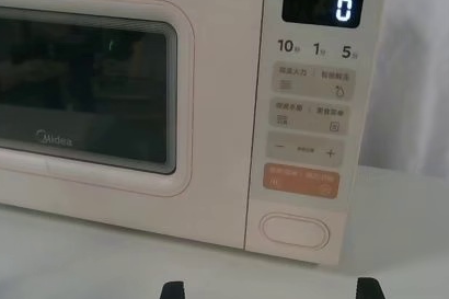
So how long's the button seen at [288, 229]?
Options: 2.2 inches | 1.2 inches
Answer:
2.2 inches
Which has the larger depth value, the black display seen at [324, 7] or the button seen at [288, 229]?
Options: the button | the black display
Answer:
the button
